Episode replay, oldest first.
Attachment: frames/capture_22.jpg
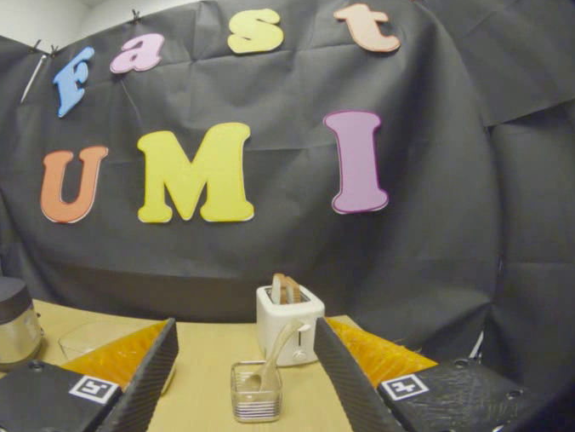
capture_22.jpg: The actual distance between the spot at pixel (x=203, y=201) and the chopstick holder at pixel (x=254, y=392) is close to 560 mm.
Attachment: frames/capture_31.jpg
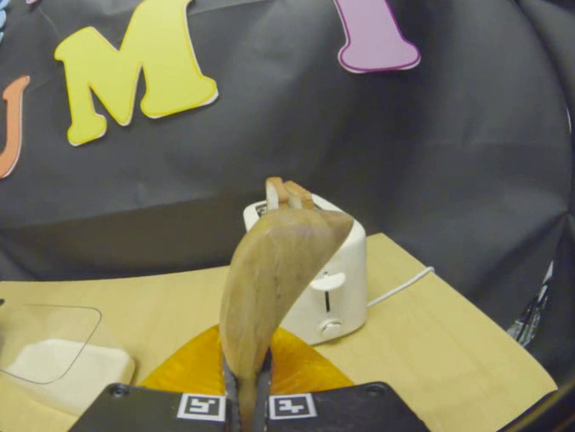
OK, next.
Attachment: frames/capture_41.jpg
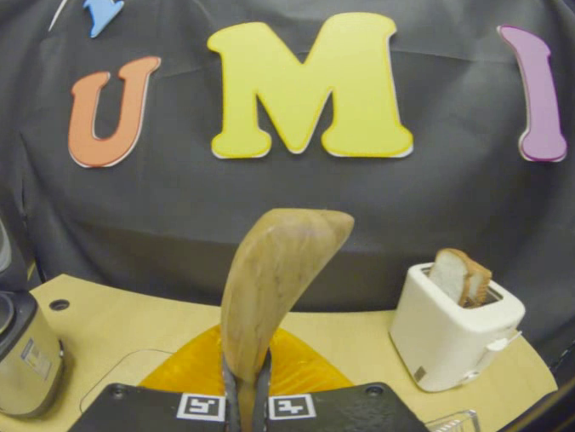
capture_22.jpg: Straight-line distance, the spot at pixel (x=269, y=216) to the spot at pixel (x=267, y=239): 69 mm.
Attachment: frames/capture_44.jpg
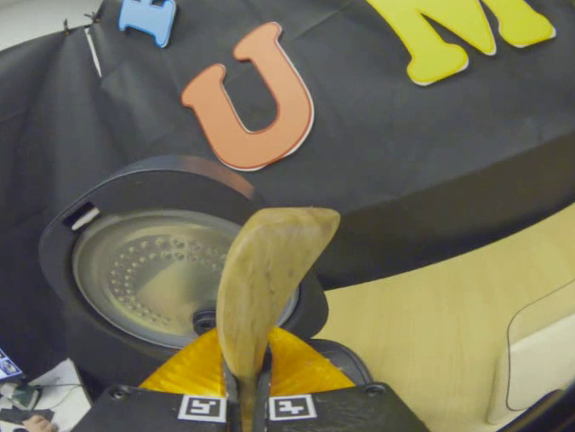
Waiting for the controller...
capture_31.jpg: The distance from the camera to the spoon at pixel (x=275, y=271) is 88 mm.
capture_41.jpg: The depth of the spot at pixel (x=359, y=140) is 421 mm.
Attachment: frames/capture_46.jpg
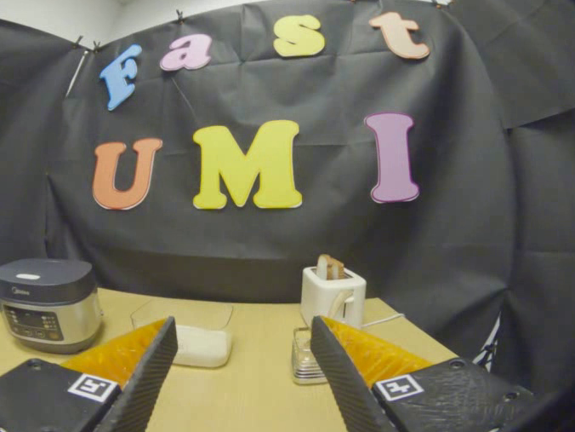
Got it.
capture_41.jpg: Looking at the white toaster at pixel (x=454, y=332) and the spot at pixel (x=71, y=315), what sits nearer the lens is the white toaster at pixel (x=454, y=332).
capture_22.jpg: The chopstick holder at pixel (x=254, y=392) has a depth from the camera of 298 mm.
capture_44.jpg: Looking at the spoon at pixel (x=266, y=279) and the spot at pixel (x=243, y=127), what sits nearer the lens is the spoon at pixel (x=266, y=279).
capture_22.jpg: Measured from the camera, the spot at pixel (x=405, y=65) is 706 mm away.
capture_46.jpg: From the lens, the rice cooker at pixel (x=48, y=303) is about 324 mm away.
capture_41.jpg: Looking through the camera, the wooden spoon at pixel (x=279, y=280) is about 89 mm away.
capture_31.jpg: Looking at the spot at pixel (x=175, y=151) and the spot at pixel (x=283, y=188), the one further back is the spot at pixel (x=175, y=151).
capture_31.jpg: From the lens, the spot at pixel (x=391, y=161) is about 472 mm away.
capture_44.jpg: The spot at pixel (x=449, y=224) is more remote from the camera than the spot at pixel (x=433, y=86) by 103 mm.
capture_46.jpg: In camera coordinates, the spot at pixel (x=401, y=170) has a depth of 753 mm.
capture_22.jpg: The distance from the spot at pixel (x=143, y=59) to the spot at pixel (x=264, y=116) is 567 mm.
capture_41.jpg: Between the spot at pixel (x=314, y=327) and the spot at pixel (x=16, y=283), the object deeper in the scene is the spot at pixel (x=314, y=327).
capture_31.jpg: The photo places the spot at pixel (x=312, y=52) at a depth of 369 mm.
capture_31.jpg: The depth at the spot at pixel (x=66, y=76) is 384 mm.
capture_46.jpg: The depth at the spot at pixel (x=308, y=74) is 846 mm.
